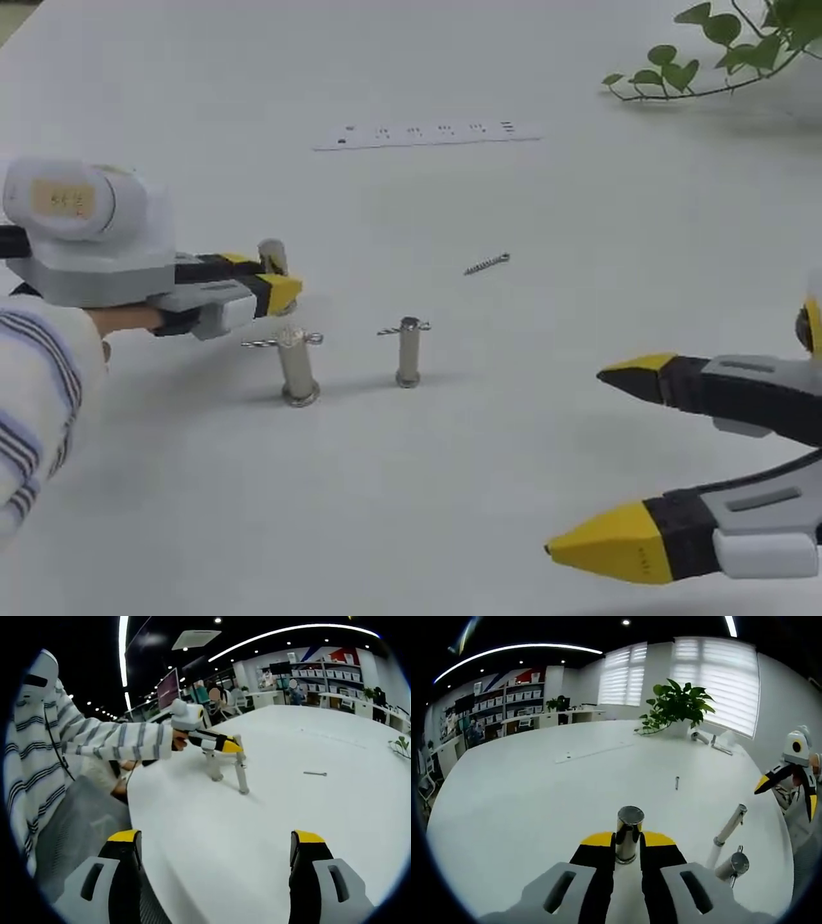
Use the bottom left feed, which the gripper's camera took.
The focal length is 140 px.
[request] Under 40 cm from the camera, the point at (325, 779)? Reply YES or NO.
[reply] YES.
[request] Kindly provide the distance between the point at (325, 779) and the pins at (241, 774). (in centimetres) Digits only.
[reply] 17.1
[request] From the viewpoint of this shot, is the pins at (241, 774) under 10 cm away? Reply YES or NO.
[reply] NO.
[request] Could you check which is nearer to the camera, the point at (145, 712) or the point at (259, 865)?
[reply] point at (259, 865)
